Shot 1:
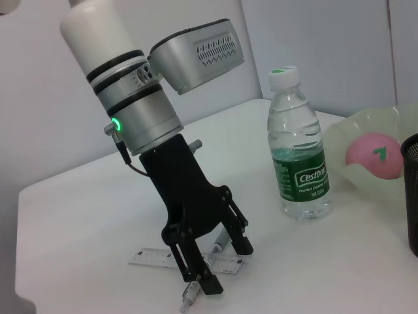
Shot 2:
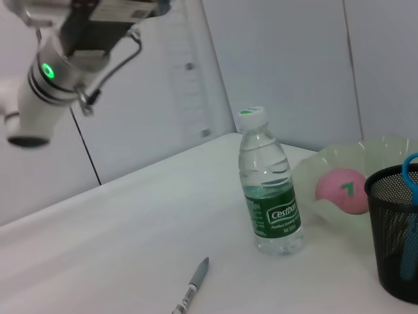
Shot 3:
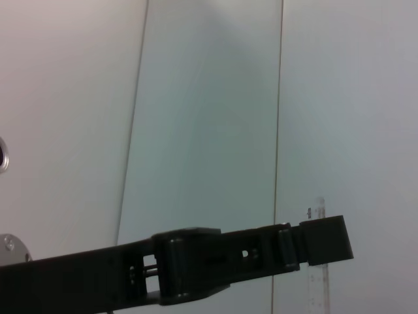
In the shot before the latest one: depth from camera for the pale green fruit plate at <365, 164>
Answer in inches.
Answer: 23.0 inches
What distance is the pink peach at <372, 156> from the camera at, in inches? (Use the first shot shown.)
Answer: 18.8 inches
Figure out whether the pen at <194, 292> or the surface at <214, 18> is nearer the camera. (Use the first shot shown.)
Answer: the pen at <194, 292>
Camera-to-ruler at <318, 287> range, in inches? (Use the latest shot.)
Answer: 19.4 inches
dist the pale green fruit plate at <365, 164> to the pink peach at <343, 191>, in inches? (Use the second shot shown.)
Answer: 4.5 inches
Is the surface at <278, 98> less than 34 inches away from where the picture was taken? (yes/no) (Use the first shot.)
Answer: yes
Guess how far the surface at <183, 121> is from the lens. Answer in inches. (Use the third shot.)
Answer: 30.5 inches
